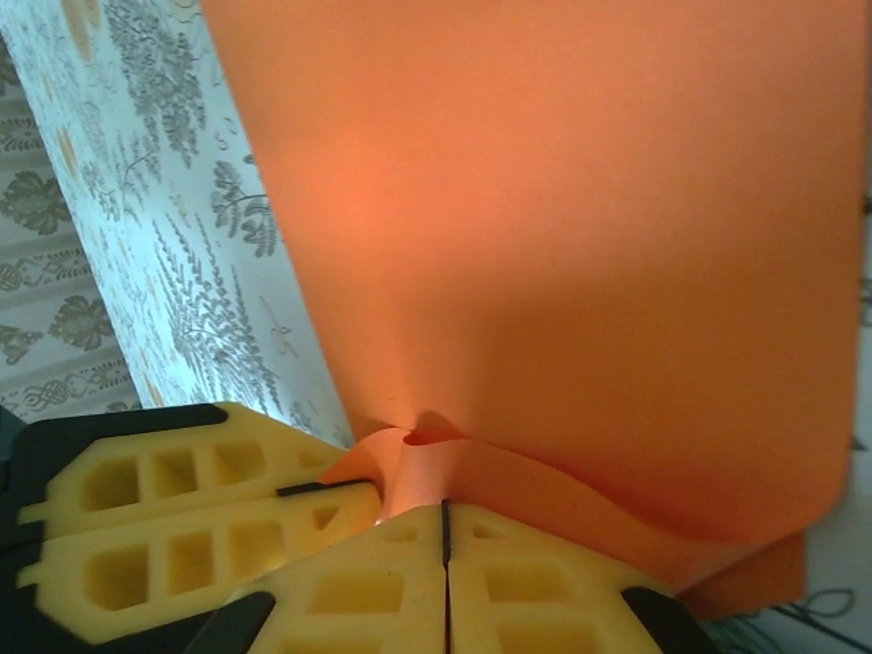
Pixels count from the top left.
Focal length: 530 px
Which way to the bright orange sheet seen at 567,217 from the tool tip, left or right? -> Pretty sure it's right.
